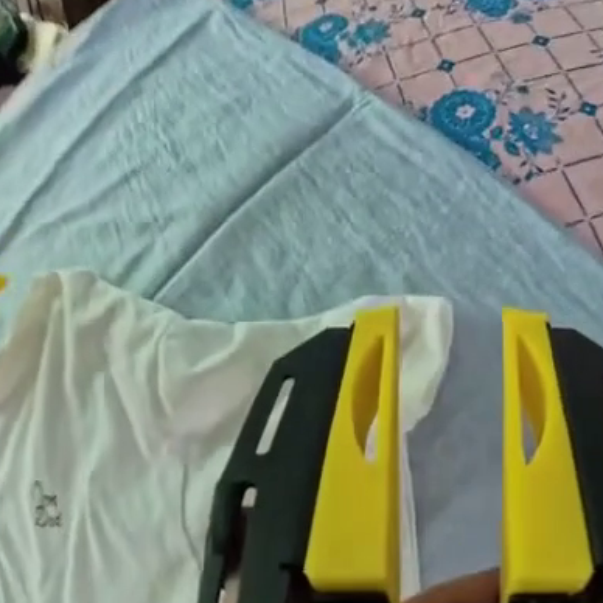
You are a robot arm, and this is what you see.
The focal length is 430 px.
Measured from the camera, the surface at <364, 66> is 41 centimetres away.
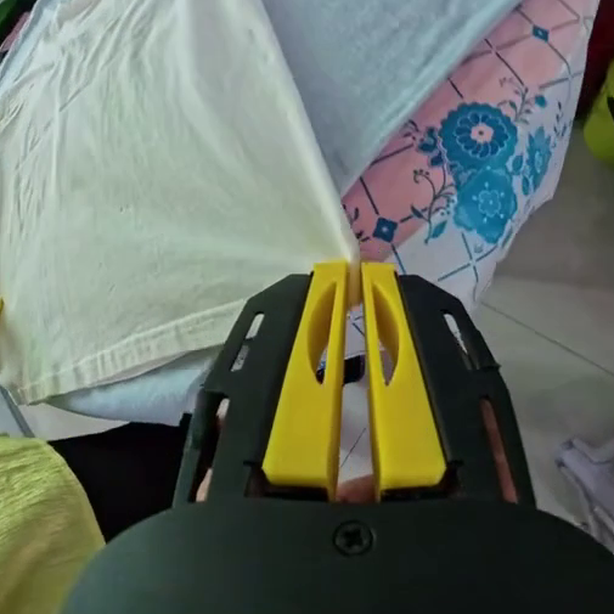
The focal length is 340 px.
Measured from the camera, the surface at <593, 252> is 79 centimetres away.
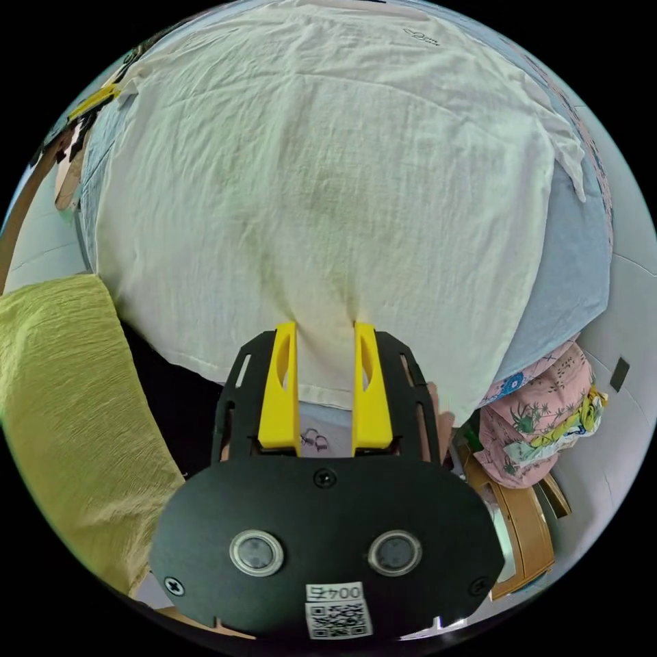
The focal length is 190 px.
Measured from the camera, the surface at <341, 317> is 19 centimetres away.
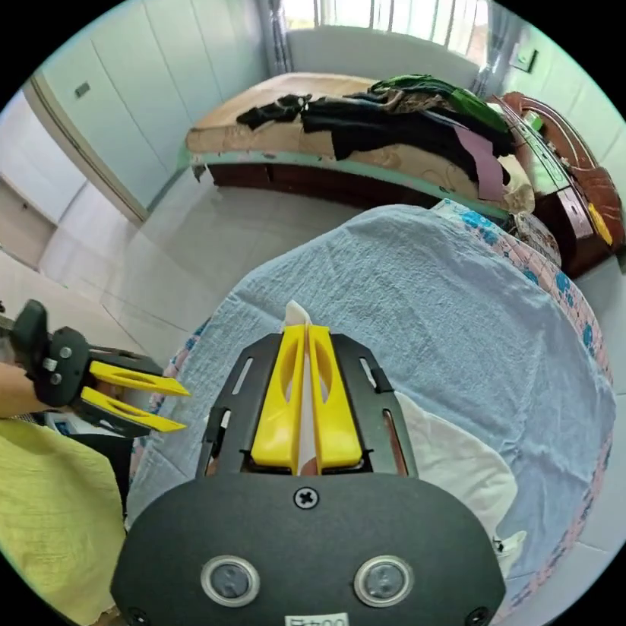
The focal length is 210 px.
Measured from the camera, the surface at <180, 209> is 157 centimetres away.
